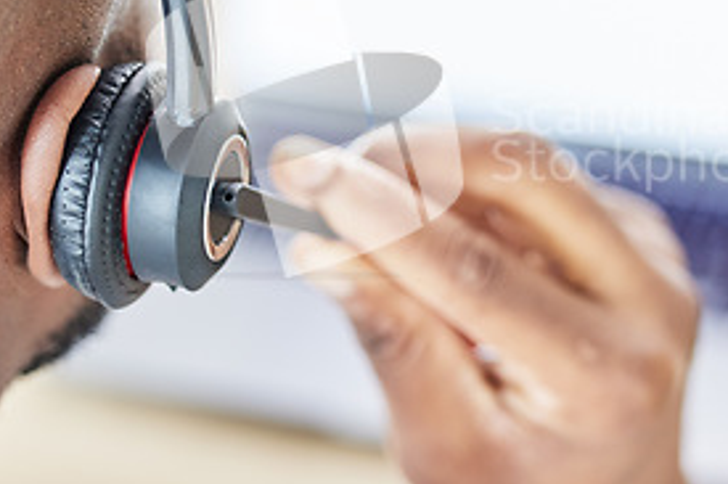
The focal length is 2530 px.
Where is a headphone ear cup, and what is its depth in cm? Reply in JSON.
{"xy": [101, 186], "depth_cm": 60.8}
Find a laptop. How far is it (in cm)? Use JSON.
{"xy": [578, 6], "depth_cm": 116.5}
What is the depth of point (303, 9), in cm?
68.1
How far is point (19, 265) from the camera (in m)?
0.63
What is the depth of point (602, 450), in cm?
74.9
